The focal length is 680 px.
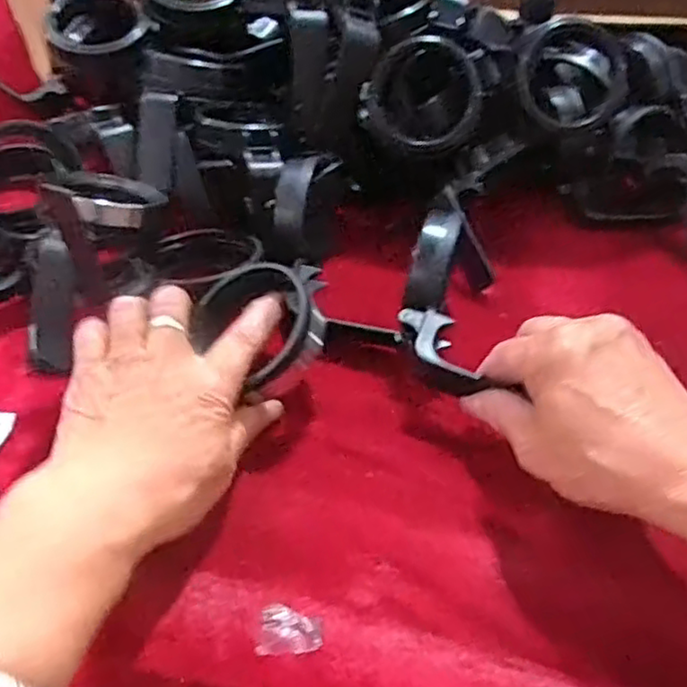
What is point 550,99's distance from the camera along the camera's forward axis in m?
0.471

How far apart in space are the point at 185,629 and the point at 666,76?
0.470 m

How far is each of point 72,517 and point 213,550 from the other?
0.081 meters

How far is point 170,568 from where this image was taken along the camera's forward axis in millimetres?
300

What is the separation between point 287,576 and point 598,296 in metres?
0.284

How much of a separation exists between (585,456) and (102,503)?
7.17 inches

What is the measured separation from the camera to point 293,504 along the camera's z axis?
1.070 ft

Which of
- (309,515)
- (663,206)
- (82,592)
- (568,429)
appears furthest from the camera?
(663,206)

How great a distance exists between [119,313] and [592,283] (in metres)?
0.311

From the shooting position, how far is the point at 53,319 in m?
0.361

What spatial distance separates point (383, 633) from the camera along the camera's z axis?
0.935 ft

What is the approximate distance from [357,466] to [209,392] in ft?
0.276

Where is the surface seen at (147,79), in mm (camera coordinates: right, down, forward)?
(-131, -176, 456)

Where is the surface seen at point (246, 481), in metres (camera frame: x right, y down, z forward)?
(-0.047, 0.067, 0.331)

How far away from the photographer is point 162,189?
44.1 cm

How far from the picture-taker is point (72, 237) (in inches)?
13.14

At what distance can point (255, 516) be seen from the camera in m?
0.320

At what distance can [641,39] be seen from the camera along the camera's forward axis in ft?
1.611

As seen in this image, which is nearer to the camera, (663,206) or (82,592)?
(82,592)

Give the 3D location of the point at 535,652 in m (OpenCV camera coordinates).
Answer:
(0.079, 0.127, 0.281)

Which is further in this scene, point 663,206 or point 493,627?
point 663,206

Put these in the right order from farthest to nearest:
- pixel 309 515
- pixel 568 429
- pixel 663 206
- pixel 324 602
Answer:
pixel 663 206 → pixel 309 515 → pixel 324 602 → pixel 568 429

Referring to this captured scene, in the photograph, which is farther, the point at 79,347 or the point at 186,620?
the point at 79,347
